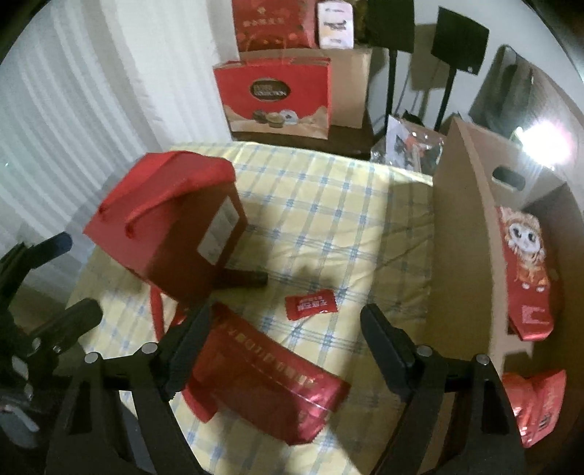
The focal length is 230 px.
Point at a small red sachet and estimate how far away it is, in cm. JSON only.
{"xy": [310, 303], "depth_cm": 20.1}
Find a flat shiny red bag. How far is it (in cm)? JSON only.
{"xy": [266, 376], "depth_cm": 16.7}
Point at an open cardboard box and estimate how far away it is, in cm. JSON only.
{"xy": [464, 238], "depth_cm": 14.4}
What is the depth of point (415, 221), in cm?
24.1
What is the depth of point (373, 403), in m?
0.152
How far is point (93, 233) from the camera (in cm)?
15.8
